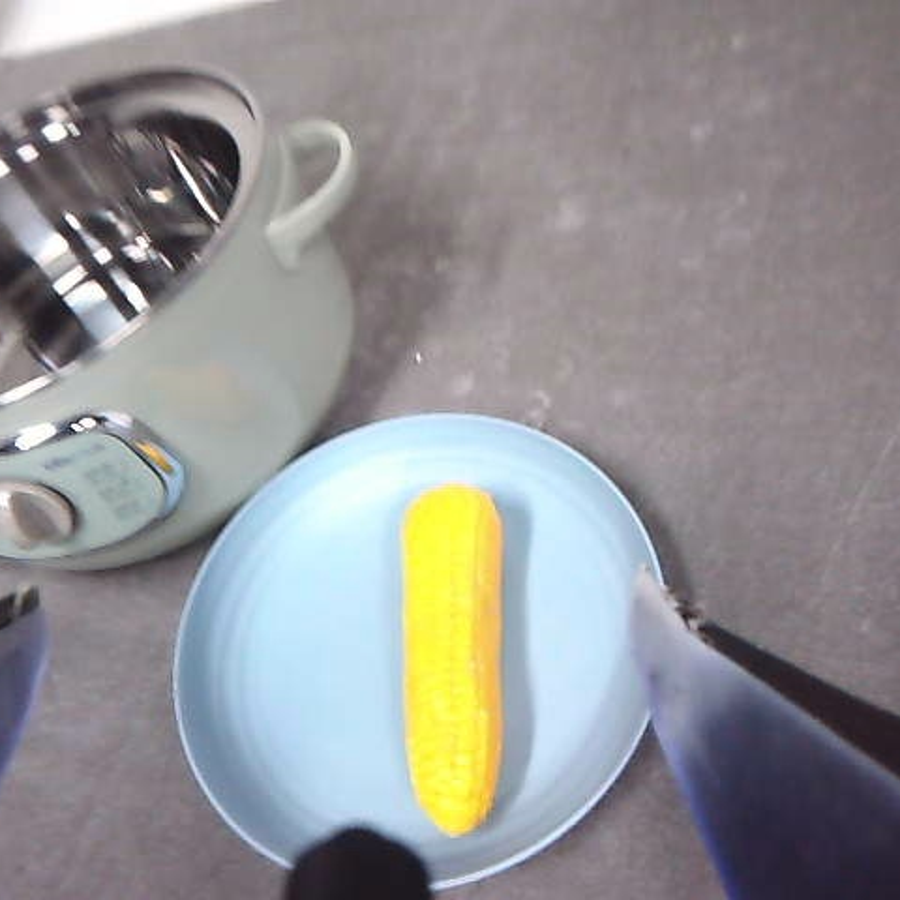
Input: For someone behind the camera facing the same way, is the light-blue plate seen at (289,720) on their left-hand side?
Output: Yes.
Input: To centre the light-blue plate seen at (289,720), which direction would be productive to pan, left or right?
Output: Left.
